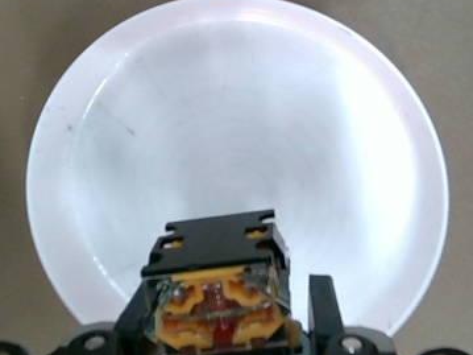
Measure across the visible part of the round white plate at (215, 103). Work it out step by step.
Actual size ≈ 18.0 cm
Opposite edges: (29, 154), (445, 168)
Size in the image = sqrt((445 - 29)^2 + (168 - 154)^2) = 416 px
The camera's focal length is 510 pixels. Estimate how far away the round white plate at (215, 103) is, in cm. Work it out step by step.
Depth = focal length * actual size / size in the image = 510 * 18.0 / 416 = 22.1 cm
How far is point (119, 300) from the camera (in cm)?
24.3
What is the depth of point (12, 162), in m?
0.240
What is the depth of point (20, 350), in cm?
11.3
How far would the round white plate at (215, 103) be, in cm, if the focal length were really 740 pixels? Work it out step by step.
Depth = focal length * actual size / size in the image = 740 * 18.0 / 416 = 32.0 cm
